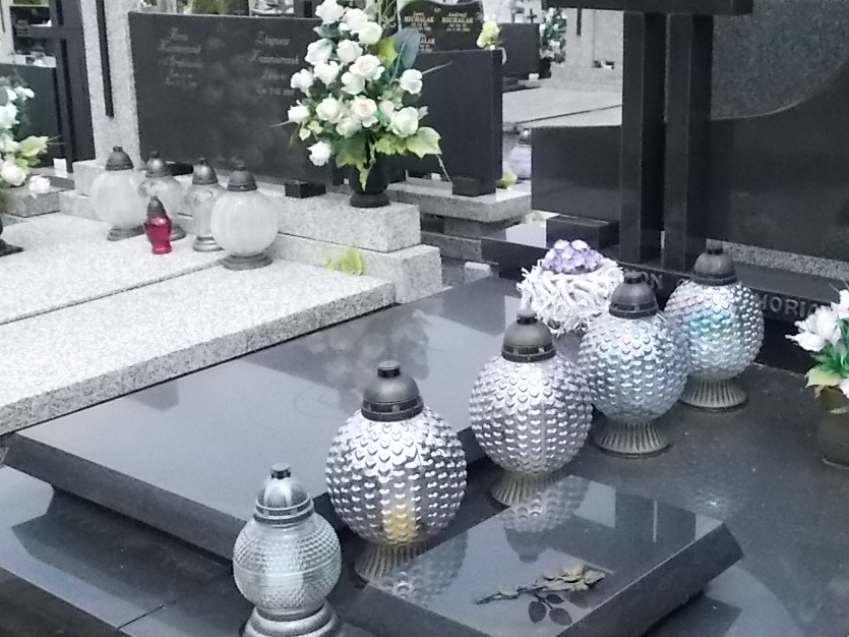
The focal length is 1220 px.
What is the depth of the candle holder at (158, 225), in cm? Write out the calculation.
Opposite edges: (157, 197), (157, 255)
Physical size ≈ 21.5 cm
Size in pixels = 255 - 197 = 58 px
Depth = focal length · physical size / size in pixels = 1220 · 21.5 / 58 = 452.2 cm
